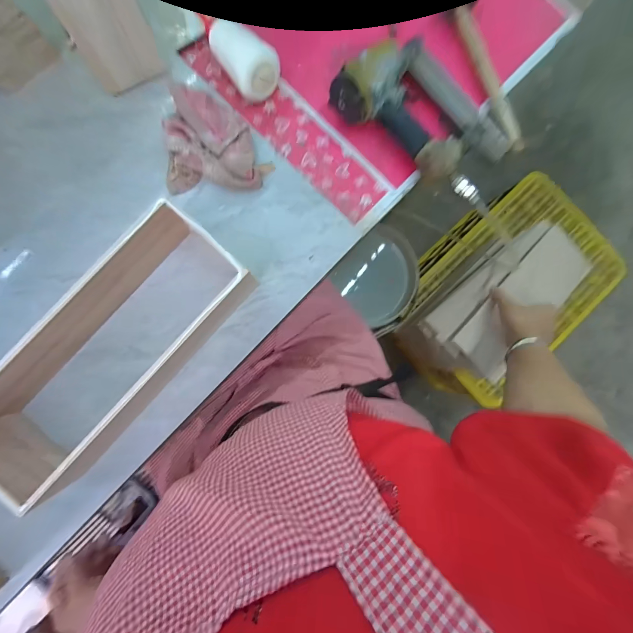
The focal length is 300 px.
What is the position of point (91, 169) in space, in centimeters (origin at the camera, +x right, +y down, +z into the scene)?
(-31.2, -20.4, 41.2)

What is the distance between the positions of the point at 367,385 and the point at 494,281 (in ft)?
1.219

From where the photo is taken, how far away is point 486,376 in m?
0.575

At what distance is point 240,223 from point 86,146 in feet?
0.780

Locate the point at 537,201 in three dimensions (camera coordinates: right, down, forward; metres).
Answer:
(0.639, -0.331, 0.859)

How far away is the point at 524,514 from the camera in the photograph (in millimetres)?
154

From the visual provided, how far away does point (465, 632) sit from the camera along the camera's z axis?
0.359 feet

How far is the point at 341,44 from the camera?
1.470 ft

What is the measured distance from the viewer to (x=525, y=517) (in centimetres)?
15.3

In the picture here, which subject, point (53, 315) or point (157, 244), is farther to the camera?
point (157, 244)

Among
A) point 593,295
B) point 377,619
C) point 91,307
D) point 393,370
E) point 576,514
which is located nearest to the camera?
point 377,619

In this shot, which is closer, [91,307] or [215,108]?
[91,307]

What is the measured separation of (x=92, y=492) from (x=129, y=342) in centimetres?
20.0

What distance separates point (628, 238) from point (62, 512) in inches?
70.01

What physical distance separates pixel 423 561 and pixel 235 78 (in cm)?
54.2

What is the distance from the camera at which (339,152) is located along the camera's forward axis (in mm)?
438

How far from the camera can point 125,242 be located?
1.033 feet

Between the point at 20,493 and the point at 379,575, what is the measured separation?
1.285 feet

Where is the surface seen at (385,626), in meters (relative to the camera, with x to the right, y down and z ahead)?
(0.028, 0.125, 0.119)

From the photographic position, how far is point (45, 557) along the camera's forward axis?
0.383 m

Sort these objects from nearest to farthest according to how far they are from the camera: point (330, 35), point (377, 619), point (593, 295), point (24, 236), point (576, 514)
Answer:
point (377, 619) < point (576, 514) < point (24, 236) < point (330, 35) < point (593, 295)

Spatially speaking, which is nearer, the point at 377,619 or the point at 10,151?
the point at 377,619

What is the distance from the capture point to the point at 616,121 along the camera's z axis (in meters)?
1.189
